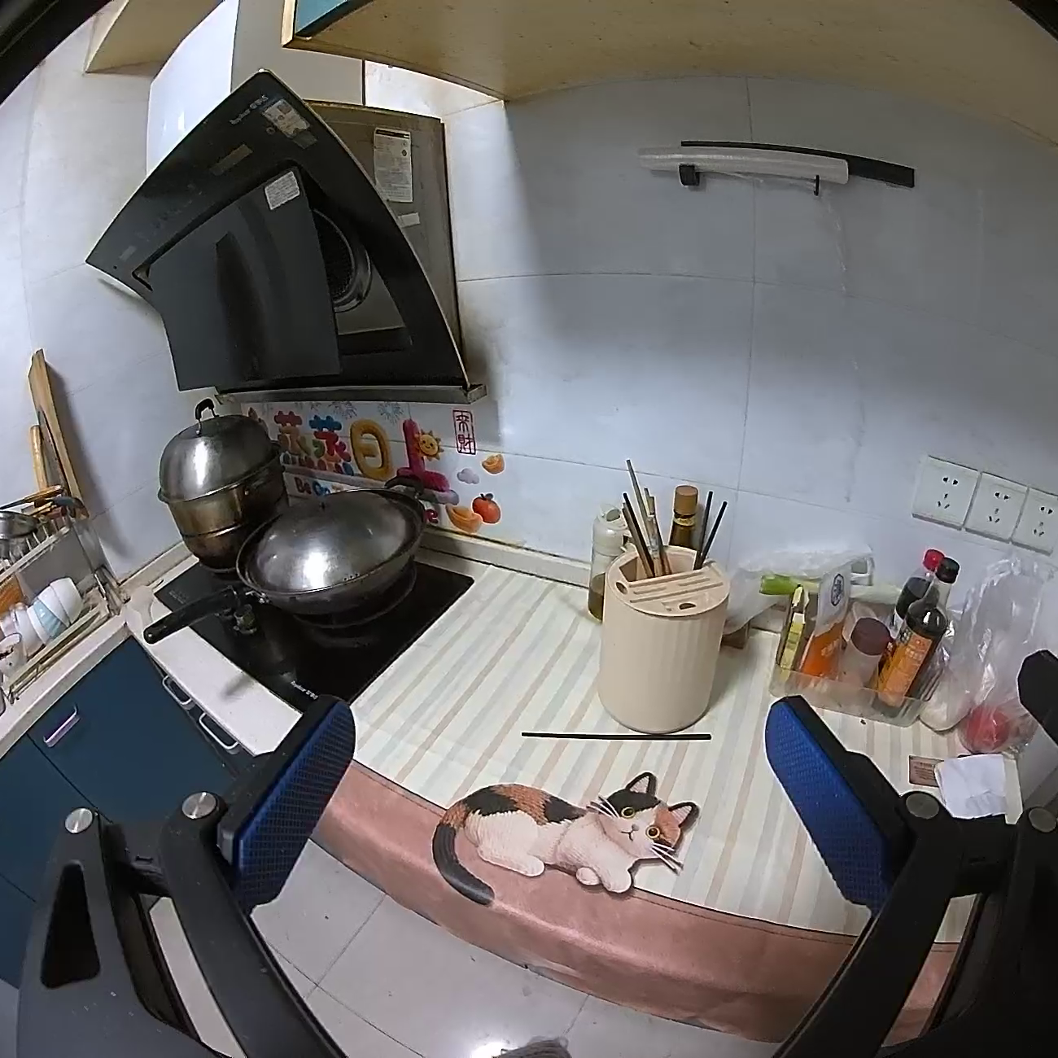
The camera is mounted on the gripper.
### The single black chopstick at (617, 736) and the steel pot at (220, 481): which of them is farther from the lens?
steel pot

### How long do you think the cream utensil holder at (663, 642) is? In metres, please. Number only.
0.24

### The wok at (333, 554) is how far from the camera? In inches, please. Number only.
29

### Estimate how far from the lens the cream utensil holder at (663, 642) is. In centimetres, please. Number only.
52

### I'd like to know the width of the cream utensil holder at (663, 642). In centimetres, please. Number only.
14

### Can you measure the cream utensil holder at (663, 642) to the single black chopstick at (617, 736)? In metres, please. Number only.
0.17

